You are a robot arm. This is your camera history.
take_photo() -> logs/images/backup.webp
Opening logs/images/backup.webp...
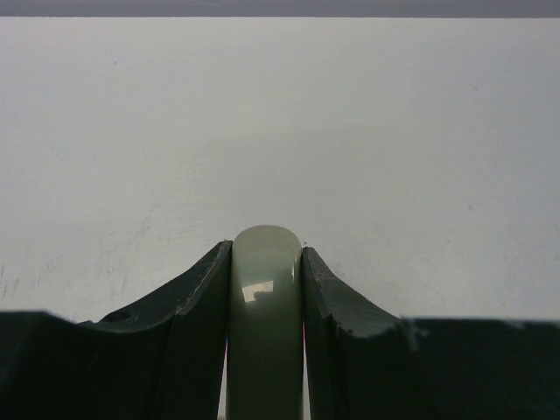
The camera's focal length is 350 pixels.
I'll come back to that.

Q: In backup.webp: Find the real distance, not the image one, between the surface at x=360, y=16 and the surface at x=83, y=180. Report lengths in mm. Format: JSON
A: {"value_mm": 316}
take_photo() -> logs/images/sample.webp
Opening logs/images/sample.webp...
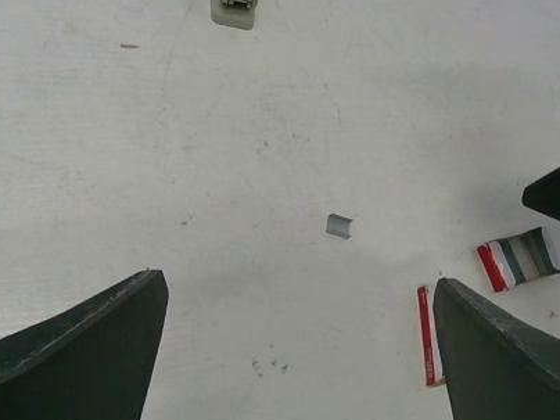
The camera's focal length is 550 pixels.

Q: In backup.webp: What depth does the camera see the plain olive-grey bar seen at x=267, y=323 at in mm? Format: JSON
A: {"value_mm": 120}
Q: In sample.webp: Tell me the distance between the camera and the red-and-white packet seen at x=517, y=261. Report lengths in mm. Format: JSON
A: {"value_mm": 412}
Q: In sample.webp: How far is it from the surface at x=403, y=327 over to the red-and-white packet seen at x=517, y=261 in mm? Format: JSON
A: {"value_mm": 118}
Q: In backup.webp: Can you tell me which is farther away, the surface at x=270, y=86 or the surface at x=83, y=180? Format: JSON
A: {"value": "surface at x=270, y=86"}
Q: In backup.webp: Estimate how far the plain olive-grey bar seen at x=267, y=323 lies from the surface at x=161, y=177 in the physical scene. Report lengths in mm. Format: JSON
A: {"value_mm": 200}
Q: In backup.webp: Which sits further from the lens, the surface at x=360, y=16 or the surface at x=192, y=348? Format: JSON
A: {"value": "surface at x=360, y=16"}
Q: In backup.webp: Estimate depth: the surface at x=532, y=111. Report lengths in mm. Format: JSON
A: {"value_mm": 342}
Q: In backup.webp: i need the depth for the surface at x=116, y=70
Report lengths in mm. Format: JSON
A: {"value_mm": 311}
